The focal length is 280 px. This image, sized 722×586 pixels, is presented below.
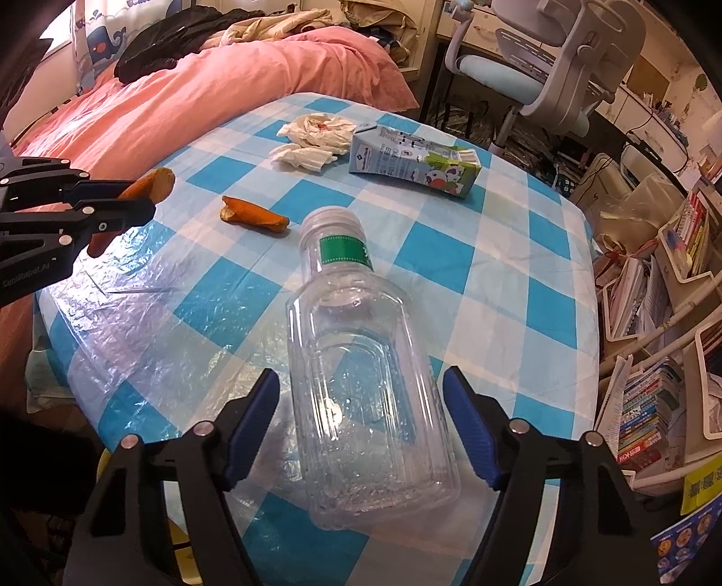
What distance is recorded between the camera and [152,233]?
18.4 cm

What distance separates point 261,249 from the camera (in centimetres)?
19.1

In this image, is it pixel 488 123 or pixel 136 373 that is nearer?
pixel 136 373

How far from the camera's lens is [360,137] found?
0.22 metres

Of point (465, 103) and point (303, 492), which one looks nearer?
point (303, 492)

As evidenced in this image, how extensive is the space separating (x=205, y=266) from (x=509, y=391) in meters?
0.23

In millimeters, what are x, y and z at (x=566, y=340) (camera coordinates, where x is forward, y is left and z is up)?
(181, -169, -31)

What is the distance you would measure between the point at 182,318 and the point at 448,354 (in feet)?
0.56

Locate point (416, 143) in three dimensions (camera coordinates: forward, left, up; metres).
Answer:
(0.234, -0.054, 0.155)

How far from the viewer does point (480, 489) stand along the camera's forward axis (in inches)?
4.73

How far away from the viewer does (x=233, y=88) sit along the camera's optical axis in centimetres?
29.6

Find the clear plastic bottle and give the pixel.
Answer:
(361, 383)

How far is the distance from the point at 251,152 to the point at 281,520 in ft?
1.07

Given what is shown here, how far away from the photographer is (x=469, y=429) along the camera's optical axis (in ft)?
0.28

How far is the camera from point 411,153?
8.89 inches

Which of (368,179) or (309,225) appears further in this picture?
(368,179)

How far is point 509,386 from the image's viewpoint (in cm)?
15.7

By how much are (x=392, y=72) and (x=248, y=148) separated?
1.886 feet
